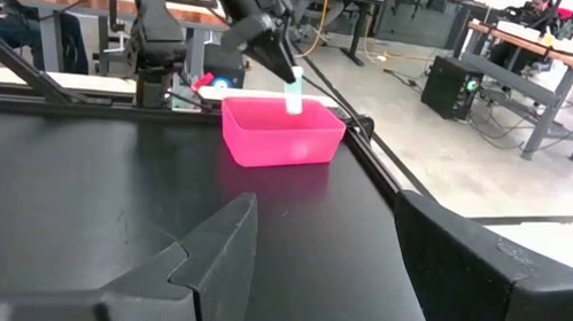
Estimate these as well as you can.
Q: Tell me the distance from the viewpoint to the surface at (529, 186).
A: 249.3 cm
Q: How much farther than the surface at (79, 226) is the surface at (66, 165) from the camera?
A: 8.7 cm
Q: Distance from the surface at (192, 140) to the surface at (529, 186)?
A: 261.4 cm
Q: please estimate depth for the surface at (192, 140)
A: 62.2 cm
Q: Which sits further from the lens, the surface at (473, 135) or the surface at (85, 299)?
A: the surface at (473, 135)
